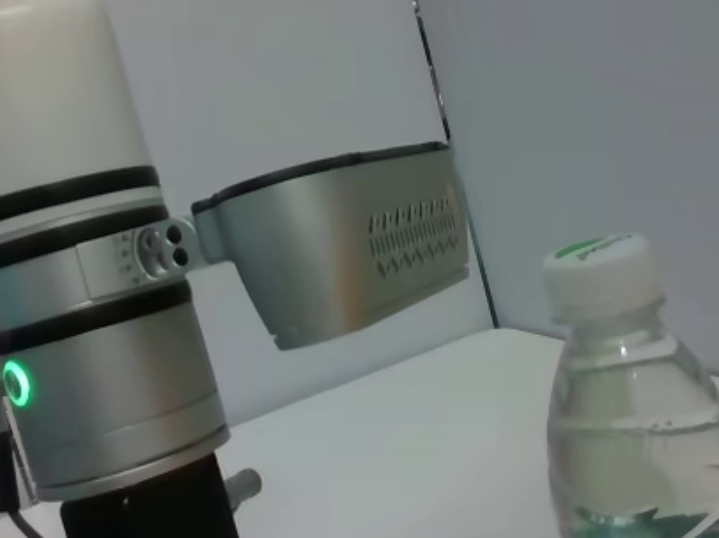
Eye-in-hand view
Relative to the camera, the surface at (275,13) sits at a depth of 83.8 cm.
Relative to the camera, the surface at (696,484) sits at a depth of 31.3 cm.
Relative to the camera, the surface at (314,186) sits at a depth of 30.7 cm.
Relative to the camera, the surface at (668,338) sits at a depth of 32.3 cm.
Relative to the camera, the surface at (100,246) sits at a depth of 29.7 cm.
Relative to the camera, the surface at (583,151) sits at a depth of 74.2 cm.
